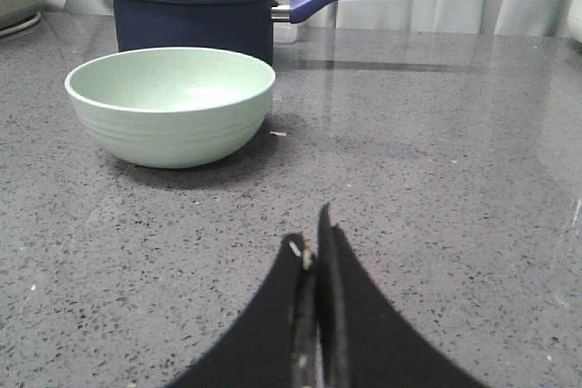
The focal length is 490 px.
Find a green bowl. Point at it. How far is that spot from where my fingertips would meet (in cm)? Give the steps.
Where the fingertips would meet: at (315, 268), depth ≈ 11.7 cm
Green bowl: at (170, 124), depth ≈ 27.5 cm
Ahead = object depth − fingertip depth = 27.5 − 11.7 = 15.8 cm
Right of the fingertips ≈ -7.9 cm
Down from the fingertips ≈ -3.7 cm
Distance = √(ahead² + right² + down²) = √(15.8² + (-7.9)² + (-3.7)²) = 18.0 cm
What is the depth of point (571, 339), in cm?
20.4
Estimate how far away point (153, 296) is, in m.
0.220
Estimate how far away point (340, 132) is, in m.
0.387
